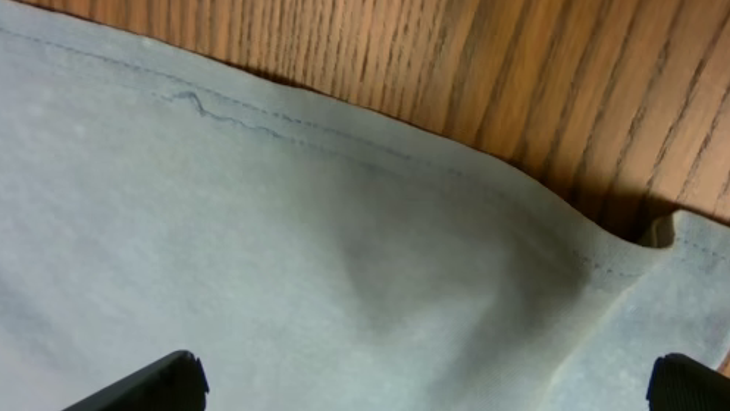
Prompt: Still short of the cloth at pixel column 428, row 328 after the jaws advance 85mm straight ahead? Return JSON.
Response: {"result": false}

